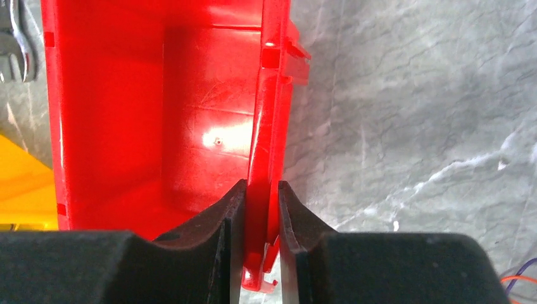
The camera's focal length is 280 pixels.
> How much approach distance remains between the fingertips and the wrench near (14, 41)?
about 14.5 centimetres
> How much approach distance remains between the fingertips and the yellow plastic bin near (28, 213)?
about 1.7 centimetres
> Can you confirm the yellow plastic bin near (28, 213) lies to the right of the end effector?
nope
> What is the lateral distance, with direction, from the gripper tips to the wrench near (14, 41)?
22.2 centimetres left
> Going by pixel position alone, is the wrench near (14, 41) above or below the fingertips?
above
